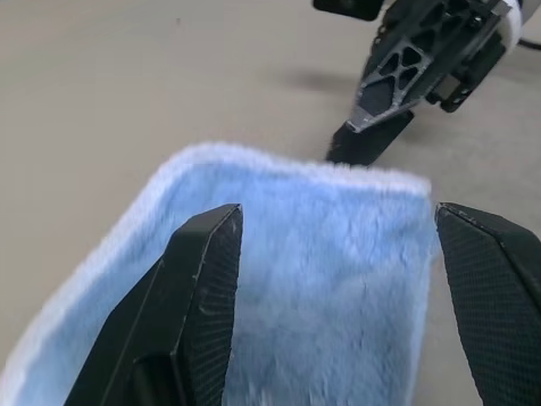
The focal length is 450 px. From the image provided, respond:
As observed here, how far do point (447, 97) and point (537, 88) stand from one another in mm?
138

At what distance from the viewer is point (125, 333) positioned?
6.4cm

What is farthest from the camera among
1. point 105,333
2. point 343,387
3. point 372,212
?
point 372,212

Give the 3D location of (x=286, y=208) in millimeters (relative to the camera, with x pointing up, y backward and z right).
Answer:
(-2, -181, 7)

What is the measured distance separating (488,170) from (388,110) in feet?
0.336

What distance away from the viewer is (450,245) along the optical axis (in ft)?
0.316

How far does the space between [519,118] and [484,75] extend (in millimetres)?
90

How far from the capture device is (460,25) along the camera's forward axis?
0.624ft

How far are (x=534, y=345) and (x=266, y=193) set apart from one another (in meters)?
0.131

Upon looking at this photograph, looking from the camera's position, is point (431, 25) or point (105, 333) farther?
point (431, 25)

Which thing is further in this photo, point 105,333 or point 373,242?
point 373,242

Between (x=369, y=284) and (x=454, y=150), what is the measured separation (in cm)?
14.3

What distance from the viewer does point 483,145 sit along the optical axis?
0.266 metres

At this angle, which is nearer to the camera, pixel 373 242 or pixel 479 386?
pixel 479 386

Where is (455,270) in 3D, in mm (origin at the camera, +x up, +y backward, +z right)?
(-14, -95, 40)

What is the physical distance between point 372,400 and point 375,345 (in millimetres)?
18

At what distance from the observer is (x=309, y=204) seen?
182 mm

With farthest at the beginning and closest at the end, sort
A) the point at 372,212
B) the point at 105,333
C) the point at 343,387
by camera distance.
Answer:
the point at 372,212
the point at 343,387
the point at 105,333

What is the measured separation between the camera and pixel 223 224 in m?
0.087

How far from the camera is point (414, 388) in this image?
0.456 feet

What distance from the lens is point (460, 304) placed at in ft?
0.297

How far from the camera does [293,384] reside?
0.416ft

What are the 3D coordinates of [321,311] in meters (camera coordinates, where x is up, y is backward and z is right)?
(-0.036, -0.151, 0.017)
